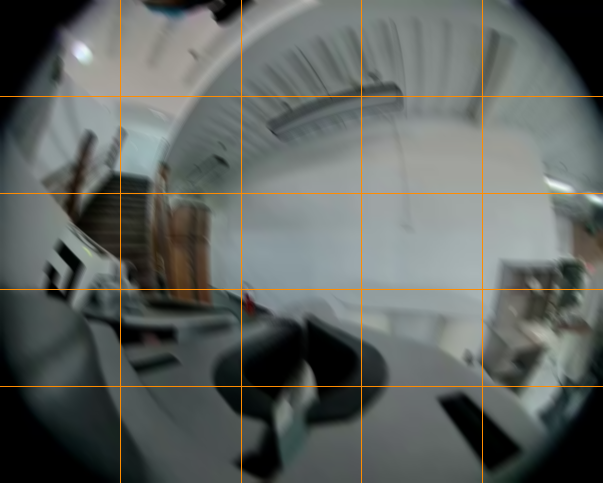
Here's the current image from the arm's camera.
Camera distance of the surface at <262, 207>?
231 cm.

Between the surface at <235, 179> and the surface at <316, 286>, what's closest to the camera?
The surface at <316, 286>.

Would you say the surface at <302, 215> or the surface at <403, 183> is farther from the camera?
The surface at <302, 215>.

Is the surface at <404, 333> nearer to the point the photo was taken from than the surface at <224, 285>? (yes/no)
Yes.

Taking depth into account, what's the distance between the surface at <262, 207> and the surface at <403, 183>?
203 cm.

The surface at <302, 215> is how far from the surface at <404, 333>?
182 cm.

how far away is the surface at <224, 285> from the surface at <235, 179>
243 cm.

